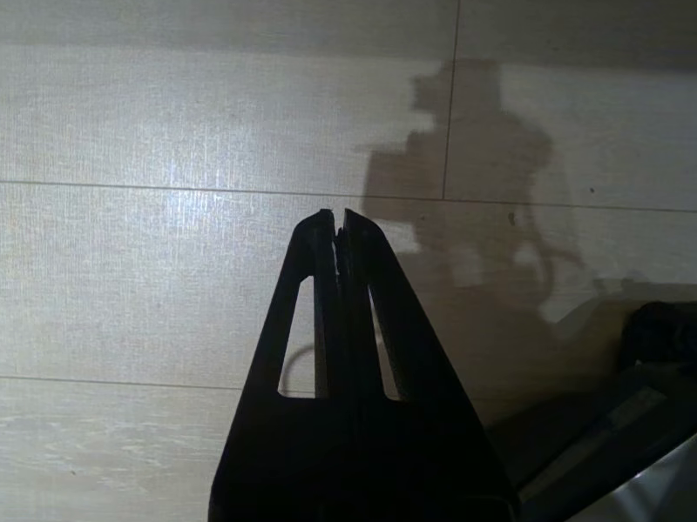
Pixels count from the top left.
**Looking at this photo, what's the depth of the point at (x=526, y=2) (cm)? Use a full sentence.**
Seen from the camera, the point at (x=526, y=2) lies at a depth of 51.1 cm.

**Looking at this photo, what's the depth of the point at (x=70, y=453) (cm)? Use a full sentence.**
Seen from the camera, the point at (x=70, y=453) lies at a depth of 55.8 cm.

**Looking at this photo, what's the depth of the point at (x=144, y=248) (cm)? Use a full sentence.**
Seen from the camera, the point at (x=144, y=248) lies at a depth of 52.3 cm.

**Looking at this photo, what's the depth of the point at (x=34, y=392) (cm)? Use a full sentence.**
Seen from the camera, the point at (x=34, y=392) lies at a depth of 54.2 cm.

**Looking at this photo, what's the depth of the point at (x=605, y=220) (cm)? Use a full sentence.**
Seen from the camera, the point at (x=605, y=220) lies at a depth of 55.6 cm.

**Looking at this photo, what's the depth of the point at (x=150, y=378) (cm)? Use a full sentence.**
Seen from the camera, the point at (x=150, y=378) lies at a depth of 54.9 cm.

